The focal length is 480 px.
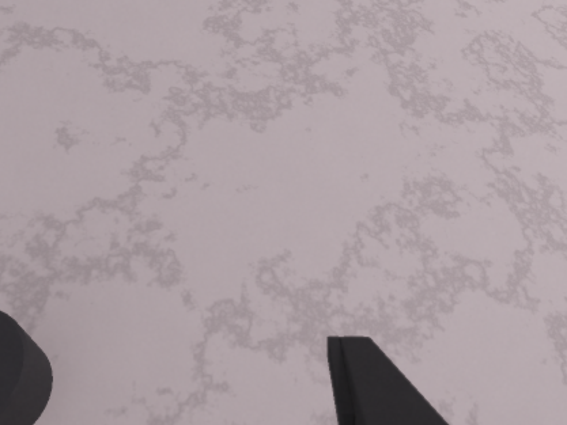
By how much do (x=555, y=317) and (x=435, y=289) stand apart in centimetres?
6.7

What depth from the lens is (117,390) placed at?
200mm

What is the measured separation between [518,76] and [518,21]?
0.067m

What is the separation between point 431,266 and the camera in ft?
0.851

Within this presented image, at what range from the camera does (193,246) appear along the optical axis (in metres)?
0.235

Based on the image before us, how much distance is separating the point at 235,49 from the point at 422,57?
134 millimetres

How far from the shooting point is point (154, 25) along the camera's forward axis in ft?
0.969

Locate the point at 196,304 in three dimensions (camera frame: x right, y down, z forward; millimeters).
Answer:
(-40, 42, 222)

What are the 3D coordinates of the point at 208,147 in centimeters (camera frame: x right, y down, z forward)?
(-4.1, -3.6, 26.3)

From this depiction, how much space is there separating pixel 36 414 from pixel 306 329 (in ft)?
0.374

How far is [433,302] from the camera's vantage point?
0.250 metres

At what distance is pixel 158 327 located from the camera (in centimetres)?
21.4

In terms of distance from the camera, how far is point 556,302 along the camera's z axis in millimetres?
267

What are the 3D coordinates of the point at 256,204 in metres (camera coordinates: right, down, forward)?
(-0.014, -0.004, 0.253)

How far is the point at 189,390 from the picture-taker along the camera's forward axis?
0.676ft

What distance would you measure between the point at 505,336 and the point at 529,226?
73 mm

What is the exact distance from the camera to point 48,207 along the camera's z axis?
22.7 centimetres
